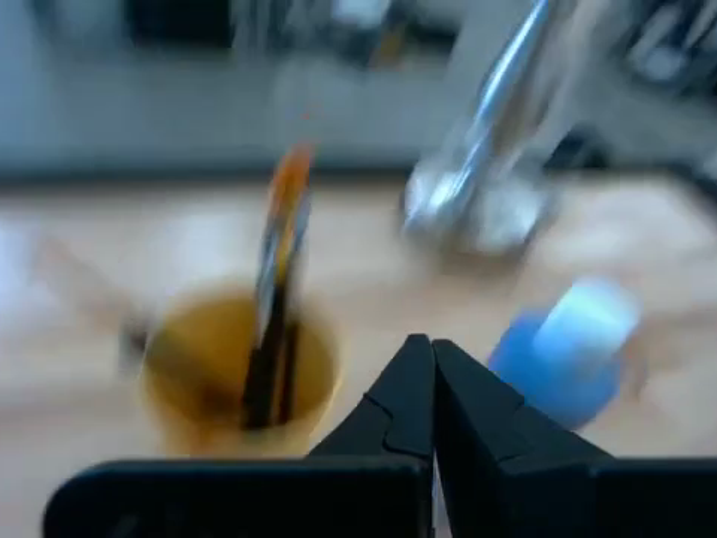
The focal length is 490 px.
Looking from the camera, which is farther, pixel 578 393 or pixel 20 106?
pixel 20 106

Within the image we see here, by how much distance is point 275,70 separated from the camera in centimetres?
254.9

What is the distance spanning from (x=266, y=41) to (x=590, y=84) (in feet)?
7.368

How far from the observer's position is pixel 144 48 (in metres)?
2.417

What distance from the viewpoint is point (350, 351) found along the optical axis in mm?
343

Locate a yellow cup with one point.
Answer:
(239, 366)

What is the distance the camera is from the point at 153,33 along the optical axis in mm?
2381

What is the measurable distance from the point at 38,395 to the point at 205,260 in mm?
140

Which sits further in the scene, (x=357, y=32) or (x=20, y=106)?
(x=357, y=32)

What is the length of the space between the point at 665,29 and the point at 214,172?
14.996 ft

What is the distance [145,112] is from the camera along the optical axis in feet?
6.676

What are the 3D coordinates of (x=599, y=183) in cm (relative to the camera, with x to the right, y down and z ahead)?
(31.0, -11.0, 60.2)

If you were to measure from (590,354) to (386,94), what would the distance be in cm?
263.1

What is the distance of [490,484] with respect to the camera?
63 millimetres

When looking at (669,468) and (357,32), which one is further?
(357,32)

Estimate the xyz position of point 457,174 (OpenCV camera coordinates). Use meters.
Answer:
(0.092, -0.087, 0.440)

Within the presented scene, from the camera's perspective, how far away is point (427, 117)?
252.2 centimetres

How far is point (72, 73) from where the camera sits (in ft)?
7.019
